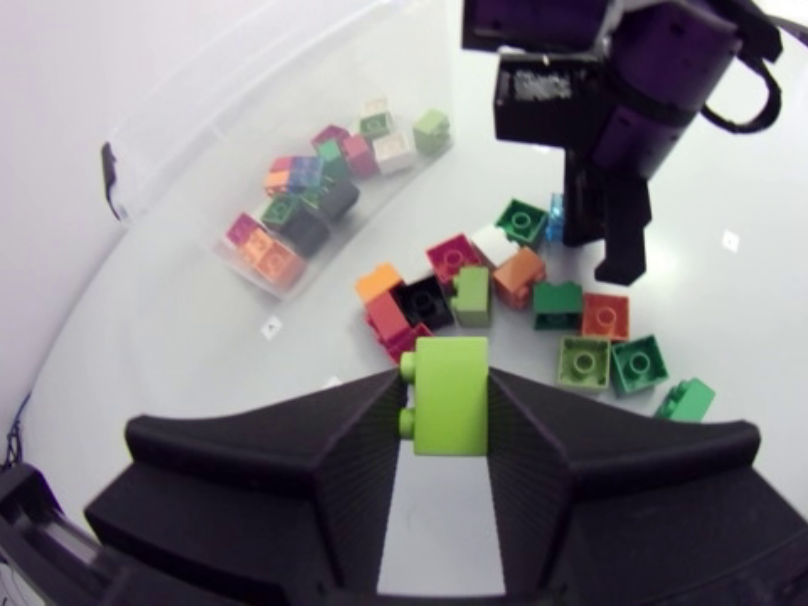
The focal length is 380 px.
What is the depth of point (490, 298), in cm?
26.6
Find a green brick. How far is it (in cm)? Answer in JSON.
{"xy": [556, 297], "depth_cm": 23.2}
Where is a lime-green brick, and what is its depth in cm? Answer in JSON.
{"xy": [470, 302], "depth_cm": 24.2}
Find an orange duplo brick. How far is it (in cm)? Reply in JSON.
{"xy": [381, 280], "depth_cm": 26.4}
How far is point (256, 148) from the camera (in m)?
0.196
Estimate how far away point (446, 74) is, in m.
0.292
